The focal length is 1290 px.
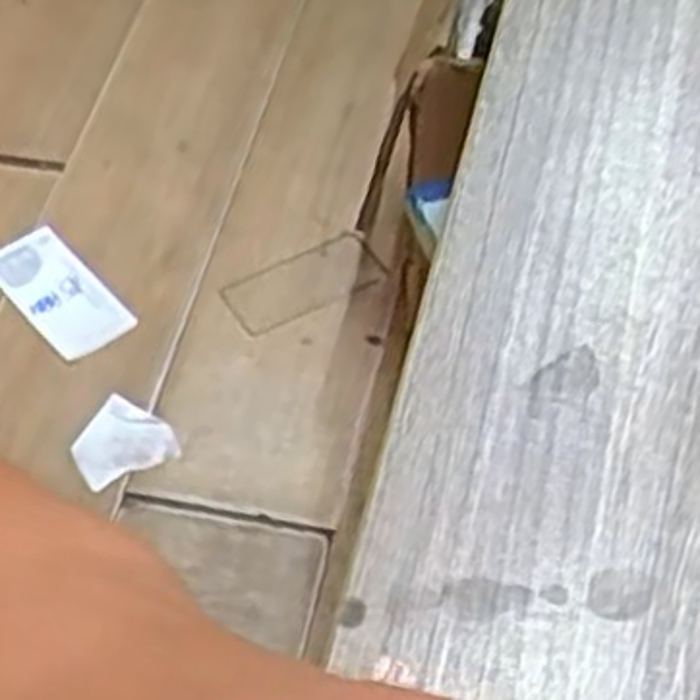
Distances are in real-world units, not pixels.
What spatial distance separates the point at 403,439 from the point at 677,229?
0.08 meters

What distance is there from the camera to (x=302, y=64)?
137.4cm

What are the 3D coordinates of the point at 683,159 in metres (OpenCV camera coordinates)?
(0.070, -0.040, 0.285)

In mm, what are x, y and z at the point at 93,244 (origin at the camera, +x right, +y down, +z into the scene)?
(-252, -103, 1269)

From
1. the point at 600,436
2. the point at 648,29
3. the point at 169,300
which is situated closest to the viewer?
the point at 600,436

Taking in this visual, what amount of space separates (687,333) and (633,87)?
0.07 meters

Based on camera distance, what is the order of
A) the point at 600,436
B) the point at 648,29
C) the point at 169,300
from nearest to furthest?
the point at 600,436 < the point at 648,29 < the point at 169,300

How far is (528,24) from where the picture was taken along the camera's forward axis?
0.31 m

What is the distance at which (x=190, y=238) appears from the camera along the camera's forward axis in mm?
1296

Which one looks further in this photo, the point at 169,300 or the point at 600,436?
the point at 169,300

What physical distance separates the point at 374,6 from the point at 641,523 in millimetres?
1231

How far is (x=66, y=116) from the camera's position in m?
1.44

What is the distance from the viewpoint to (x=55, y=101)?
145.5 centimetres

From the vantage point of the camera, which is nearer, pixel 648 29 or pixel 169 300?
pixel 648 29

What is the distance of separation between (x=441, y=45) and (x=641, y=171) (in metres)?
0.70

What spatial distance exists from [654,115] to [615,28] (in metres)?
0.03

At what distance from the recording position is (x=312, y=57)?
138.8 centimetres

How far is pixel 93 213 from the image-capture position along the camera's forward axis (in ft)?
4.28

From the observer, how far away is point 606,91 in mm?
298

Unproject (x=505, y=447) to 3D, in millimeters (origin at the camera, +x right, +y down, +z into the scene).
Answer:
(28, 18, 240)

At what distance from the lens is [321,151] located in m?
1.36

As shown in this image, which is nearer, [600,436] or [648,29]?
[600,436]

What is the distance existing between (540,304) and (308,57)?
45.79 inches
